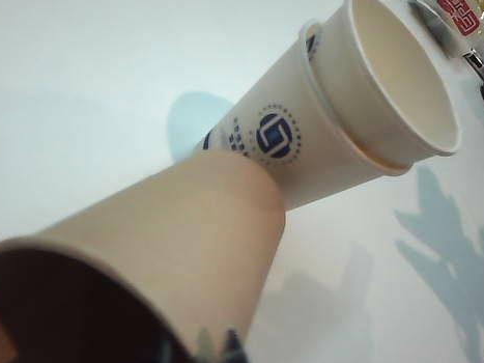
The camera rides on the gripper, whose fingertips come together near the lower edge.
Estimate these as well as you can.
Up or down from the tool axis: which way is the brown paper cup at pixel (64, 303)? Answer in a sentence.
You'd move down.
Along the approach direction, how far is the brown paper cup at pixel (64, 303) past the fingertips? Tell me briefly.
Close to 47 mm.
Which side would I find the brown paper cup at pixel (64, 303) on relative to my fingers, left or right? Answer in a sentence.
I'm going with left.
